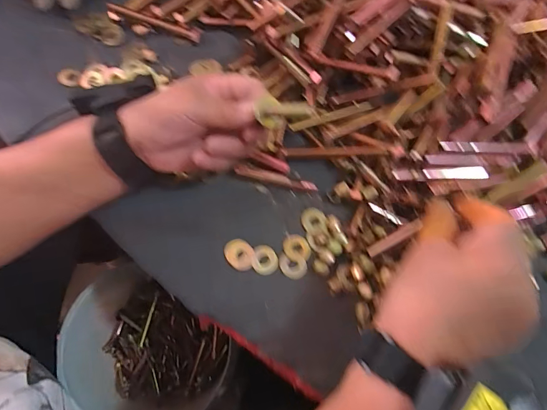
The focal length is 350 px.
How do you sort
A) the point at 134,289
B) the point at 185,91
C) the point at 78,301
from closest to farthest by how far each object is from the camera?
1. the point at 185,91
2. the point at 78,301
3. the point at 134,289

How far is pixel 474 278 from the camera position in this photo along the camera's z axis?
0.21 m

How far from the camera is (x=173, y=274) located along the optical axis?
331 mm

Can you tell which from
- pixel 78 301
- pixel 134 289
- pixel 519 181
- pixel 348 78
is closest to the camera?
pixel 519 181

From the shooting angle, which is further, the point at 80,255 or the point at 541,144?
the point at 80,255

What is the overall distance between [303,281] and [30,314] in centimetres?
43.6

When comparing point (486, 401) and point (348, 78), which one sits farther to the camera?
point (348, 78)

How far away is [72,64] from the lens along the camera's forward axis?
396 mm

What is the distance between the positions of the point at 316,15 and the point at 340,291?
0.27 meters

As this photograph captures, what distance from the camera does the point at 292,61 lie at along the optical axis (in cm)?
35.2

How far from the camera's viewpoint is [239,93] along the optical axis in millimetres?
285

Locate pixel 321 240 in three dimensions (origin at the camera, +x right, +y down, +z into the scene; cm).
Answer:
(4.6, 3.4, 33.7)

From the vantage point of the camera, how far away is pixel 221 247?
34.0cm

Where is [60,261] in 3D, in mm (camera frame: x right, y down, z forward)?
(-327, 87, 541)

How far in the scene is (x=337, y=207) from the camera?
13.76 inches

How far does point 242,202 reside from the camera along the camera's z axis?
1.162 ft

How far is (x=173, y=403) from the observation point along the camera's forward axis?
0.65 m

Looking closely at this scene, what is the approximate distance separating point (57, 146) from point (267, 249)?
0.20 m

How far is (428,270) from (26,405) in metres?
0.30

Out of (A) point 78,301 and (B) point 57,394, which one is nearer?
(B) point 57,394

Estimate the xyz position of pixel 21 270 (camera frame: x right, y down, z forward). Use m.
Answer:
(-0.378, 0.099, 0.529)

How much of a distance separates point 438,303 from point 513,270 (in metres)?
0.05

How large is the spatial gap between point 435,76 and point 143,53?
0.993 feet
